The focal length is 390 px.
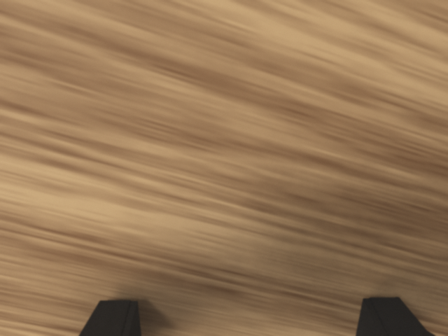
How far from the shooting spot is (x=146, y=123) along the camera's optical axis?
0.091 metres

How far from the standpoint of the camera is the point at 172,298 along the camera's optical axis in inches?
4.47

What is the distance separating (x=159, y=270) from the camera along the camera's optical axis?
0.358 ft

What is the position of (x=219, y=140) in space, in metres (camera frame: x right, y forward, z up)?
(-0.001, 0.093, 0.007)

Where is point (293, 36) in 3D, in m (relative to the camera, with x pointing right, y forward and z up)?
(0.015, 0.084, 0.028)

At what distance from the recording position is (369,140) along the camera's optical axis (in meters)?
0.094

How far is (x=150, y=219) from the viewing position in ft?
0.335

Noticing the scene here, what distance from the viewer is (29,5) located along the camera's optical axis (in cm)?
7.9

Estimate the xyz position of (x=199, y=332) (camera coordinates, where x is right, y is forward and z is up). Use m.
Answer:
(-0.007, 0.120, -0.051)

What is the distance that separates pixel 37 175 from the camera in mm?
95

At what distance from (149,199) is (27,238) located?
0.035m

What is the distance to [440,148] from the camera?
96mm

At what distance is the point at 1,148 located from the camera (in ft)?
0.303
